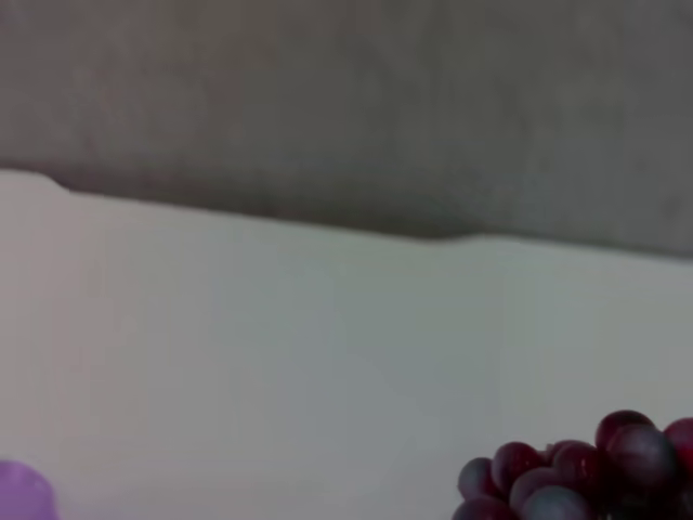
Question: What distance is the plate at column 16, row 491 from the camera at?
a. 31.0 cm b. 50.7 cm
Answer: a

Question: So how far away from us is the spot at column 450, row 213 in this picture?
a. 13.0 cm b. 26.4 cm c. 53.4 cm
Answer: c

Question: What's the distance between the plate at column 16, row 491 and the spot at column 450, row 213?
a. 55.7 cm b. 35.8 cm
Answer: b

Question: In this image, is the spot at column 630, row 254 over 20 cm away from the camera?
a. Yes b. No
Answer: a

